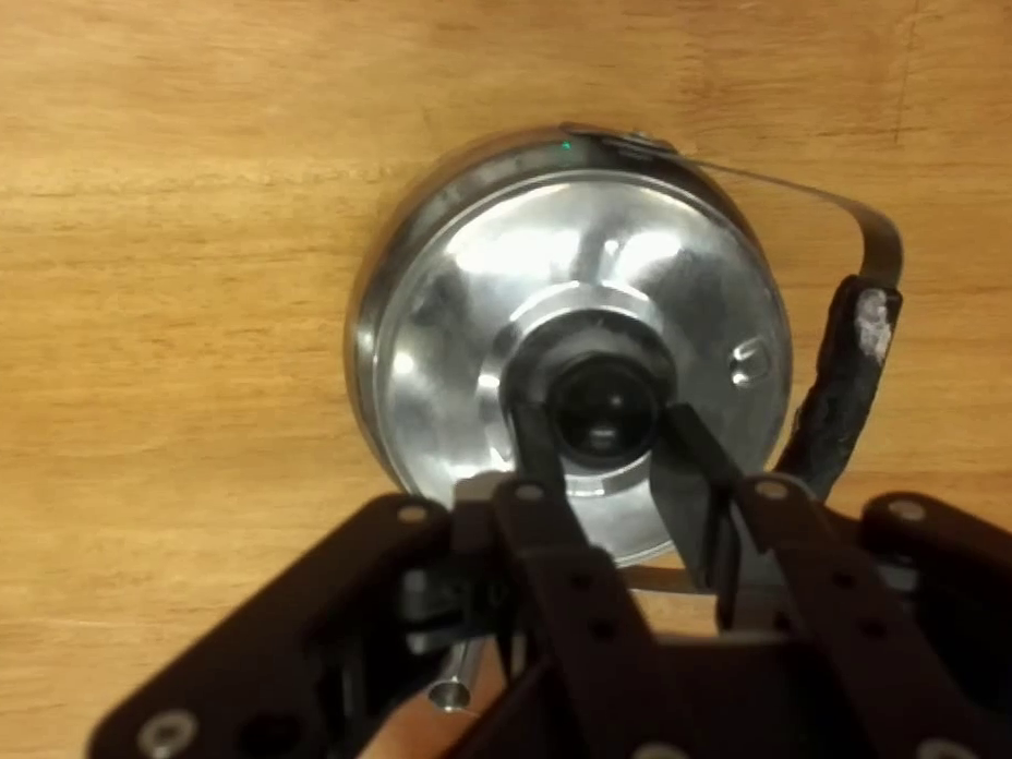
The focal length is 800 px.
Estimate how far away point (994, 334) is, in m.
0.271
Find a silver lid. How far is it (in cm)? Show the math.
Location: (556, 228)
Opposite edges: (348, 332), (774, 286)
Apparent span = sqrt((774 - 348)^2 + (332 - 286)^2) = 428 px
Real span ≈ 9.6 cm
Distance = focal length * real span / apparent span = 800 * 9.6 / 428 = 17.9 cm
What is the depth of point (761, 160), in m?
0.248
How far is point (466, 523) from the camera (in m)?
0.126
